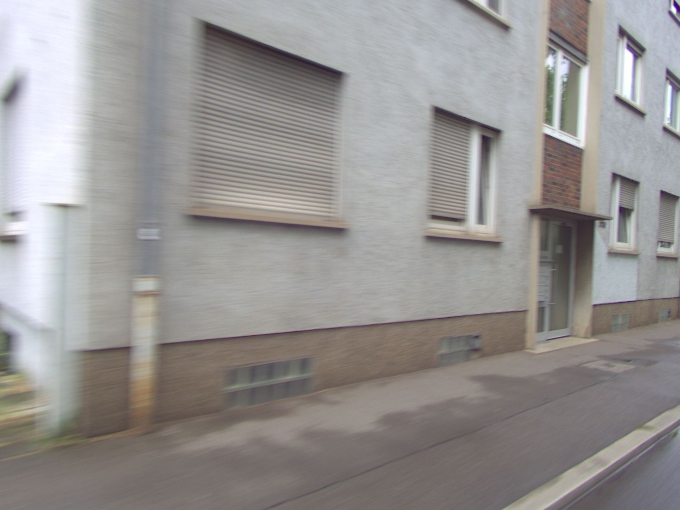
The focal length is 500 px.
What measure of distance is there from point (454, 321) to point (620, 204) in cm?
633

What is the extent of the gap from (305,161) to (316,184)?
0.88 ft

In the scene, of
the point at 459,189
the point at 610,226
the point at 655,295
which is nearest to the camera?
the point at 459,189

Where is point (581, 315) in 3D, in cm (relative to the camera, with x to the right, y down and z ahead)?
(467, 114, 989)

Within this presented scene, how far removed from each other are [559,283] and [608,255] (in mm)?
1900

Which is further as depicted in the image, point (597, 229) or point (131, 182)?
point (597, 229)

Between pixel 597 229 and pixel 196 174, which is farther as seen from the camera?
pixel 597 229

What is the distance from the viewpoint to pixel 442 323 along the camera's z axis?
261 inches

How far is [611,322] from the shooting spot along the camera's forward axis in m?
10.6

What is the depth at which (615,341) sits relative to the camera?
9.40 m

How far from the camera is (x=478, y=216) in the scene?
7.30 meters

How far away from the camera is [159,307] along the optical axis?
397 cm

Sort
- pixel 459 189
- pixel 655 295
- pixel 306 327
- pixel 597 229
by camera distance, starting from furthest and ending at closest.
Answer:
pixel 655 295
pixel 597 229
pixel 459 189
pixel 306 327

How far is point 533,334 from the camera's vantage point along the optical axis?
27.0 feet

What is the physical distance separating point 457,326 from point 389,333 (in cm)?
139

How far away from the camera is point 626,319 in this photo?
1121 centimetres

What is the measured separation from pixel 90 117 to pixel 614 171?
10147 millimetres

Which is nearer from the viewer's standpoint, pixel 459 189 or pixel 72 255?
pixel 72 255

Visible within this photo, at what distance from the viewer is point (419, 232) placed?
6.24m

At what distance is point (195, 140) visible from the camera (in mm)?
4252

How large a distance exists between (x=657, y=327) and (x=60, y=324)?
12259 mm

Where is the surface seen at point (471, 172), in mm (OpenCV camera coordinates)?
(1845, -1114, 7152)

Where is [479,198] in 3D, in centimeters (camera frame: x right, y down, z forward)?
(199, -78, 729)
